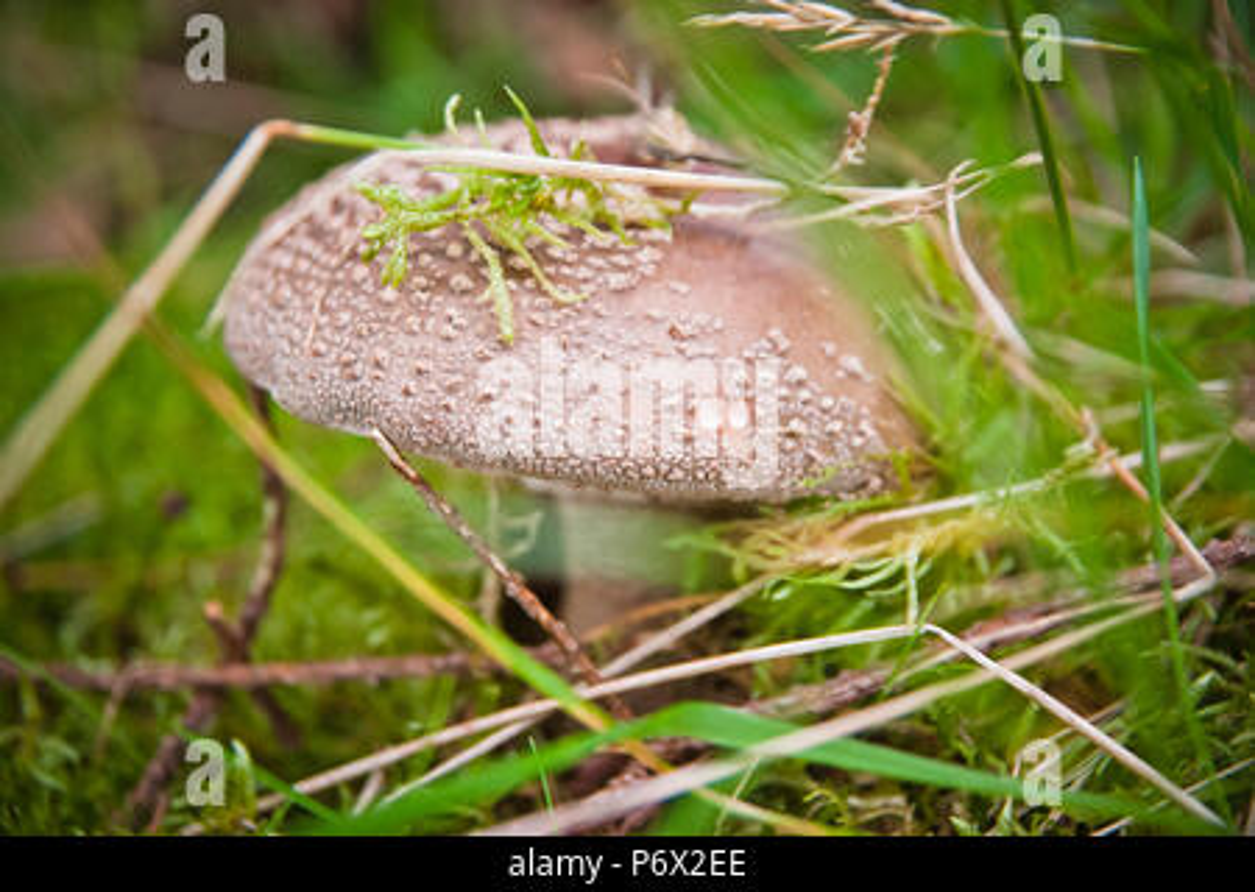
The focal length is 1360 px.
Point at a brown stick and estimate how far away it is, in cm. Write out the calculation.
Position in the image: (232, 650)
Opposite edges: (149, 829), (266, 400)
Size in the image = √((266 - 149)² + (829 - 400)²) = 445 px
Physical size ≈ 6.4 cm
Distance = focal length · physical size / size in the image = 1360 · 6.4 / 445 = 19.6 cm
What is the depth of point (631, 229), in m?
0.170
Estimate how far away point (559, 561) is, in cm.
21.4
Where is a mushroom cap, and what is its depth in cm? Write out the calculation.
Position in the image: (587, 372)
Opposite edges: (230, 282), (899, 411)
Size in the image = √((899 - 230)² + (411 - 282)²) = 681 px
Physical size ≈ 8.0 cm
Distance = focal length · physical size / size in the image = 1360 · 8.0 / 681 = 16.0 cm
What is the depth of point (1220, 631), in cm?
17.7
